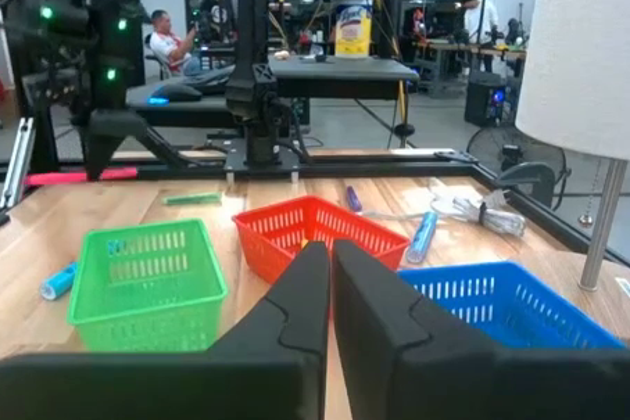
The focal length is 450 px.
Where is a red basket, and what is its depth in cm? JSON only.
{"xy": [311, 219], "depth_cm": 52.2}
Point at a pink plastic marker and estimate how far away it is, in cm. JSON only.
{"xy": [56, 178], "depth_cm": 73.1}
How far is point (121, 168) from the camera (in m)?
0.761
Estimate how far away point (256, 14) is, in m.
0.673
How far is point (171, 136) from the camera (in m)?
1.111
